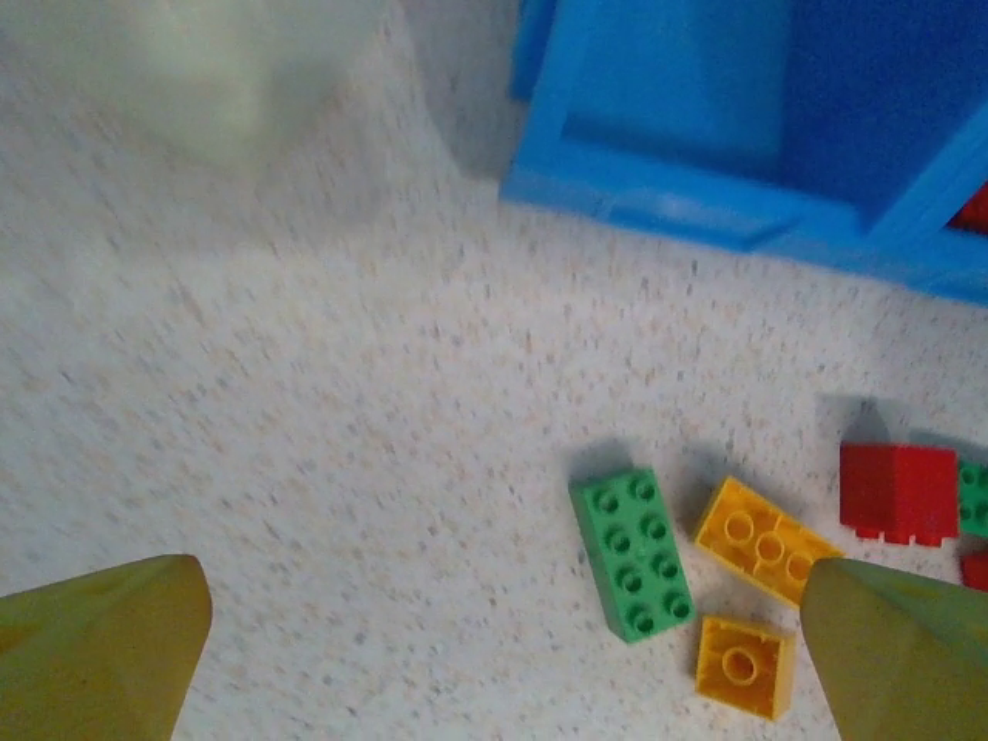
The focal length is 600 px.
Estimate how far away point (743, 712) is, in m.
0.26
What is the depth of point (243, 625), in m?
0.23
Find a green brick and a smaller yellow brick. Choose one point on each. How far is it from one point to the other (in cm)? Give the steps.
Green brick: at (625, 525), depth ≈ 23.9 cm
Smaller yellow brick: at (746, 664), depth ≈ 24.6 cm
Gap in the image plane ≈ 7.9 cm
Depth gap = 24.6 − 23.9 = 0.7 cm
Straight-line distance = √(gap in the image plane² + depth gap²) = √(7.9² + 0.7²) = 7.9 cm
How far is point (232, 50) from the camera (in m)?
0.17
